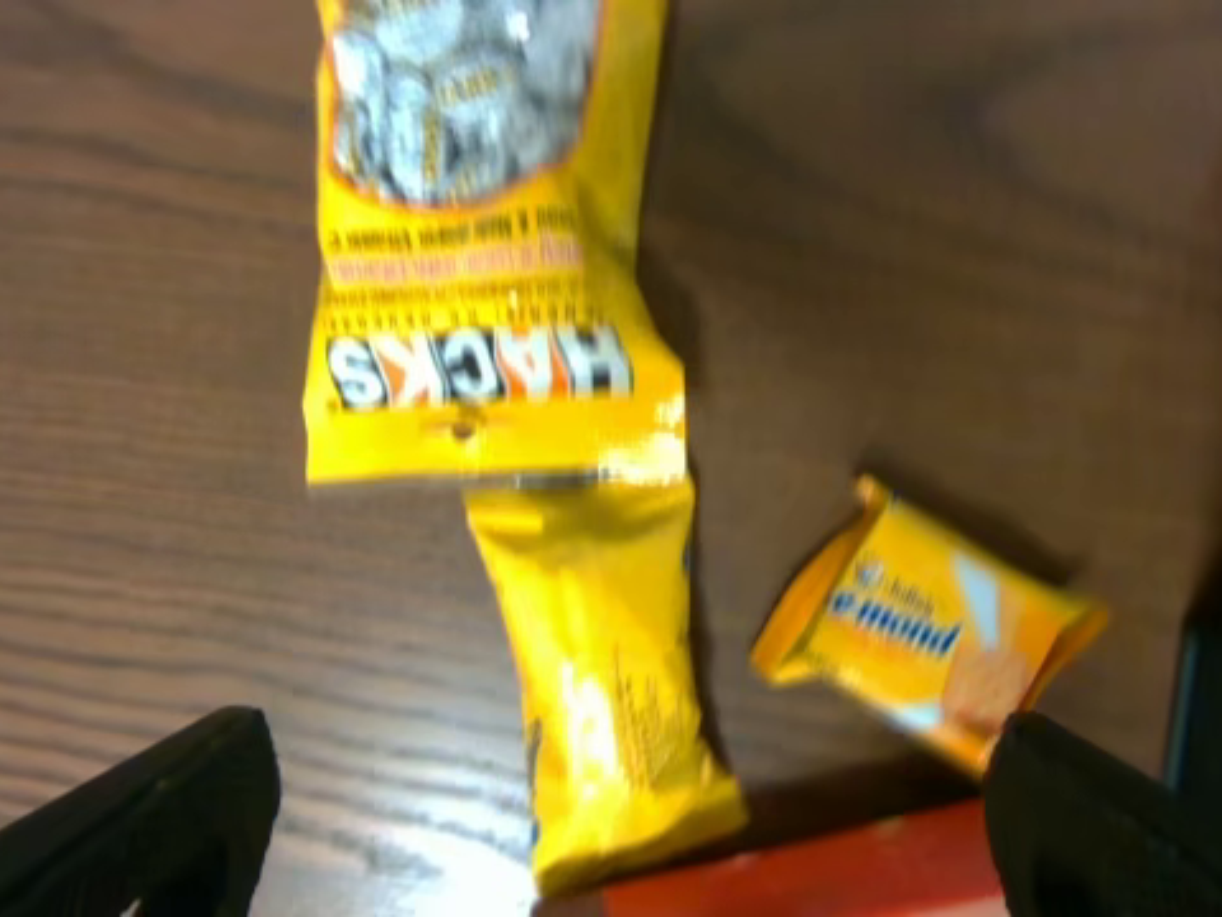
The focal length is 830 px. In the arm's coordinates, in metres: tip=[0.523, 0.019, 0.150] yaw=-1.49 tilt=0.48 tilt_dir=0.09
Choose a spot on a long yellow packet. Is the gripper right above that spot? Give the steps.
Long yellow packet: at (607, 666)
Spot straight below the gripper: (624, 598)
Error right in the picture ≈ -0.004 m
Error up in the picture ≈ -0.018 m
Picture right, in the arm's axes = (cos(yaw), sin(yaw)) = (cos(-1.49), sin(-1.49)) = (0.081, -0.997)
Picture up, in the arm's axes = (-sin(yaw), cos(yaw)) = (0.997, 0.081)
Move = error right × picture right + error up × picture up = -0.004 × (0.081, -0.997) + (-0.018) × (0.997, 0.081) = (-0.018, 0.003) m
Target = tip + move = (0.523, 0.019) + (-0.018, 0.003) = (0.505, 0.022) m
Distance to move = √((-0.018)² + 0.003²) = 0.018 m
Lined up (within 0.02 m)? 0.018 < 0.02, so yes
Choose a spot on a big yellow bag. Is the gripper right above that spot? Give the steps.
Big yellow bag: at (482, 230)
Spot straight below the gripper: (624, 598)
Error right in the picture ≈ -0.039 m
Error up in the picture ≈ 0.096 m
Picture right, in the arm's axes = (cos(yaw), sin(yaw)) = (cos(-1.49), sin(-1.49)) = (0.081, -0.997)
Picture up, in the arm's axes = (-sin(yaw), cos(yaw)) = (0.997, 0.081)
Move = error right × picture right + error up × picture up = -0.039 × (0.081, -0.997) + 0.096 × (0.997, 0.081) = (0.093, 0.047) m
Target = tip + move = (0.523, 0.019) + (0.093, 0.047) = (0.616, 0.066) m
Distance to move = √(0.093² + 0.047²) = 0.104 m
Lined up (within 0.02 m)? 0.104 ≥ 0.02, so no
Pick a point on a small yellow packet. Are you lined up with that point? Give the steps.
Small yellow packet: at (922, 625)
Spot straight below the gripper: (624, 598)
Error right in the picture ≈ 0.082 m
Error up in the picture ≈ -0.008 m
Picture right, in the arm's axes = (cos(yaw), sin(yaw)) = (cos(-1.49), sin(-1.49)) = (0.081, -0.997)
Picture up, in the arm's axes = (-sin(yaw), cos(yaw)) = (0.997, 0.081)
Move = error right × picture right + error up × picture up = 0.082 × (0.081, -0.997) + (-0.008) × (0.997, 0.081) = (-0.001, -0.082) m
Target = tip + move = (0.523, 0.019) + (-0.001, -0.082) = (0.522, -0.063) m
Distance to move = √((-0.001)² + (-0.082)²) = 0.082 m
Lined up (within 0.02 m)? 0.082 ≥ 0.02, so no
